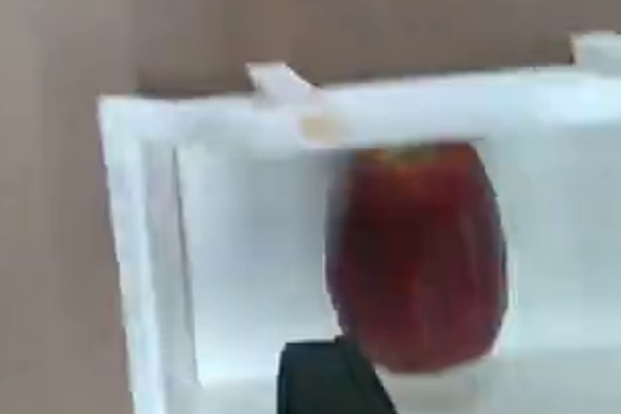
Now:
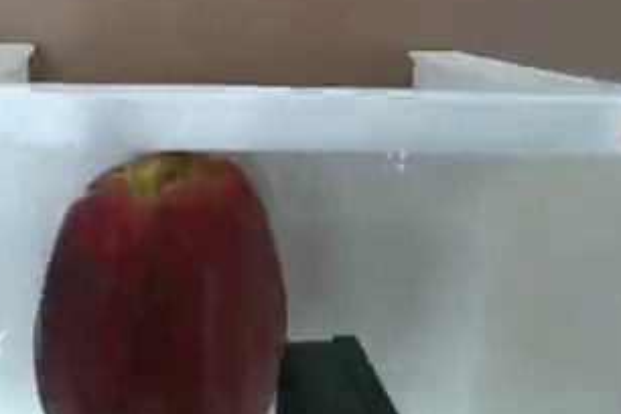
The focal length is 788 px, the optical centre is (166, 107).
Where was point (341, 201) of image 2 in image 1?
[522, 161]
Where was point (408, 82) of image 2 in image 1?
[568, 65]
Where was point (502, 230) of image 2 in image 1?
out of view
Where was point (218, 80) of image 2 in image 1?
[422, 78]
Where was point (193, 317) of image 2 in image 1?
[455, 252]
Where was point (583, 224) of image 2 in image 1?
out of view
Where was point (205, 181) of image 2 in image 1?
[445, 156]
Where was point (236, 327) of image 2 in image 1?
[482, 258]
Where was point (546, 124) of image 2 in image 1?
out of view
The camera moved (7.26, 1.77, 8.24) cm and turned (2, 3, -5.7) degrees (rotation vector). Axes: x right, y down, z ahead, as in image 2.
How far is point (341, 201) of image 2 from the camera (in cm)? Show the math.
Same point in image 1: (522, 161)
Lens distortion: small
Without the rotation = (522, 161) rotated by (-2, -3, 5.7) degrees = (466, 220)
Parallax in x = 466 − 341 = 125 px
Pixels from centre = 466 − 166 = 300 px
Depth = (focal length × move right − pixels from centre × move ahead) ÷ parallax = (788 × 7.26 − 300 × 8.24) ÷ 125 = (5720.88 − 2472) ÷ 125 = 3248.88 ÷ 125 = 26.0 cm
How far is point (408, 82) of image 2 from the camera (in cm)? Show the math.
Same point in image 1: (568, 65)
Lens distortion: small
Without the rotation = (568, 65) rotated by (-2, -3, 5.7) degrees = (518, 130)
Parallax in x = 518 − 408 = 110 px
Pixels from centre = 518 − 166 = 352 px
Depth = (focal length × move right − pixels from centre × move ahead) ÷ parallax = (788 × 7.26 − 352 × 8.24) ÷ 110 = (5720.88 − 2900.48) ÷ 110 = 2820.4 ÷ 110 = 25.6 cm
